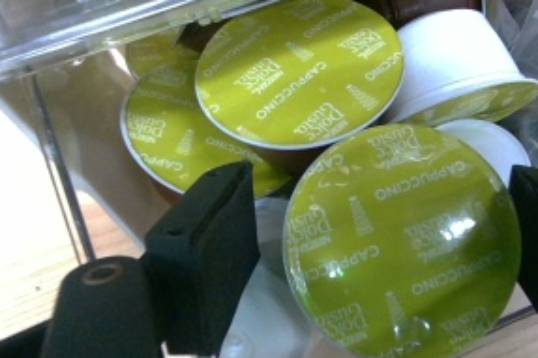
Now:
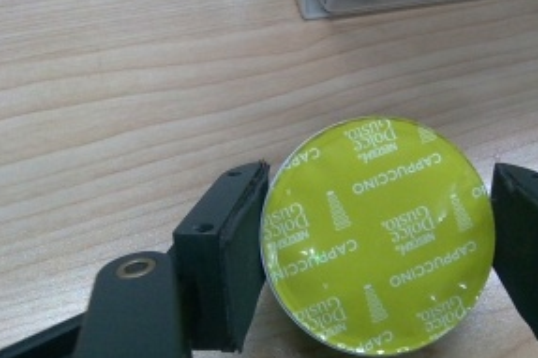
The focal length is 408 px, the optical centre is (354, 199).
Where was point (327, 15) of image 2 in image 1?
hidden
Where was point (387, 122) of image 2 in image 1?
moved
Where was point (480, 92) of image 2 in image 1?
out of view
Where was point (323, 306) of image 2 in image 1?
moved
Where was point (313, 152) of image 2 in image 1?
moved
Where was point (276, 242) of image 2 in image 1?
moved
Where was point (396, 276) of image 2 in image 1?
moved
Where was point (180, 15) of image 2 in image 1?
out of view
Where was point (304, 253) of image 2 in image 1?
moved
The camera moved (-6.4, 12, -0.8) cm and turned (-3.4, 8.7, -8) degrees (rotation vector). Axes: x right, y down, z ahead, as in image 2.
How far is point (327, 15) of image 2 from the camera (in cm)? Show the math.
Match in image 1: hidden, so can't triangulate
Depth ~ 17.2 cm
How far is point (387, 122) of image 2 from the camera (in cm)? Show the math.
Match in image 1: it moved, so can't triangulate
Depth ~ 8.6 cm
